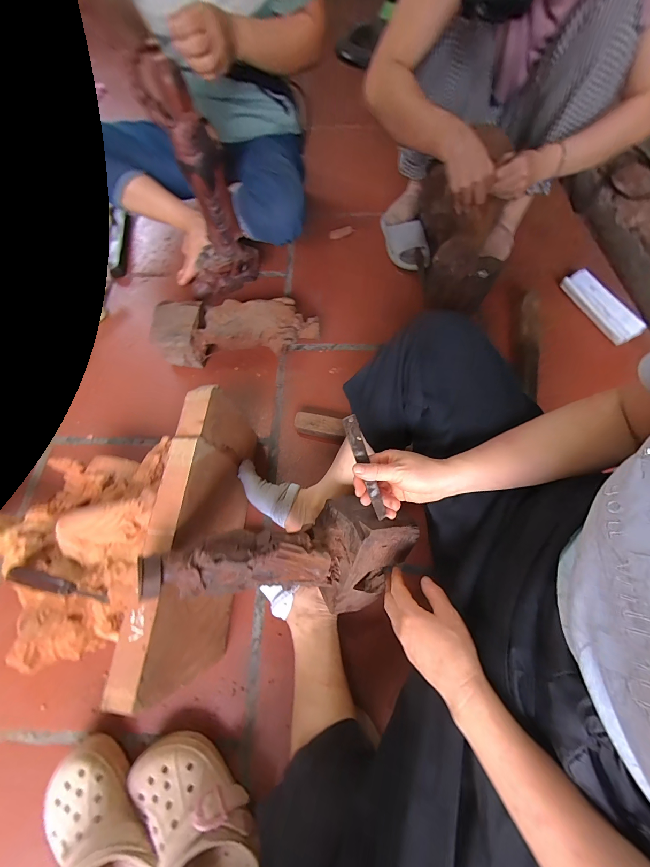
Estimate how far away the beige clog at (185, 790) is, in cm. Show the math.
Opposite edges: (192, 731), (192, 866)
Physical size parallel to the image plane ≈ 18.7 cm
Apparent size = 866 - 731 = 135 px
Focal length ≈ 300 px
Depth = focal length · physical size / apparent size = 300 · 18.7 / 135 = 41.6 cm
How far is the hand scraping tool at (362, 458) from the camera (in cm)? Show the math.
Opposite edges: (347, 416), (384, 518)
Physical size parallel to the image plane ≈ 14.6 cm
Apparent size = √((384 - 347)² + (518 - 416)²) = 109 px
Depth = focal length · physical size / apparent size = 300 · 14.6 / 109 = 40.2 cm
